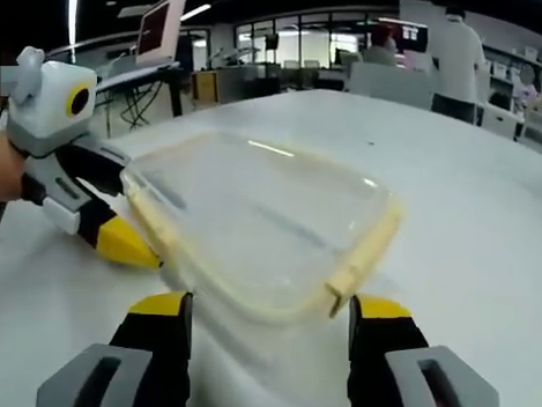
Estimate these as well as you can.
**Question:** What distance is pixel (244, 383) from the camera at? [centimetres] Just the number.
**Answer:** 10.4

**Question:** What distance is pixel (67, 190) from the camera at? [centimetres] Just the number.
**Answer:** 13.1

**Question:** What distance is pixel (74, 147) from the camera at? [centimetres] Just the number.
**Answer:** 16.2

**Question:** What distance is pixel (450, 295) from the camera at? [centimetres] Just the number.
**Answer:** 13.7

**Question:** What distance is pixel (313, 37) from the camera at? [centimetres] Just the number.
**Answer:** 454.4

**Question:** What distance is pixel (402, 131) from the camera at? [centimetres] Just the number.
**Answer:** 47.3

